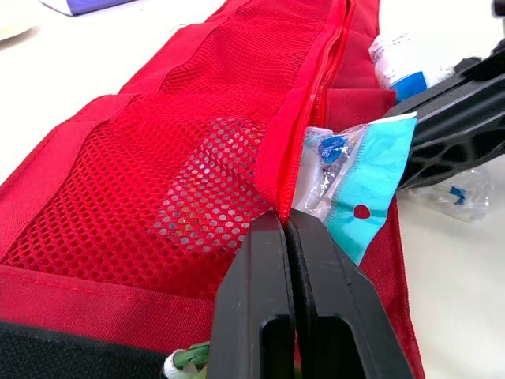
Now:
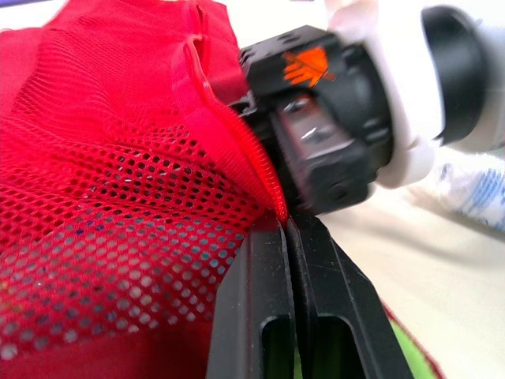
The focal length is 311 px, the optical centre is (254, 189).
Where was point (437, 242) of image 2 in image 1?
out of view
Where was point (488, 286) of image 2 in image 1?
out of view
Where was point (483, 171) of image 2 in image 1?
out of view
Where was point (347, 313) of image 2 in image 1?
on the gripper
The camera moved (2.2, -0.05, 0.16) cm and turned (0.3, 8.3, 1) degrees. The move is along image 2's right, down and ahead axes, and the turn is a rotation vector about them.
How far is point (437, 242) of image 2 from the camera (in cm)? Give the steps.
In image 1: out of view, so can't triangulate
Depth ≈ 14.2 cm
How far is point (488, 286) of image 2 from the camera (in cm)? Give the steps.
In image 1: out of view, so can't triangulate
Depth ≈ 12.6 cm
